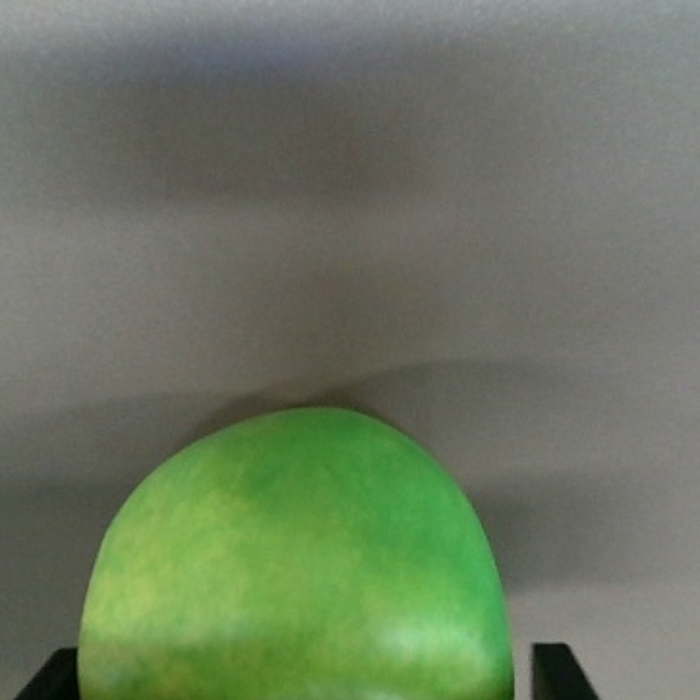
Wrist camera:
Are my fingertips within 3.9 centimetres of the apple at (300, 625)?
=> no
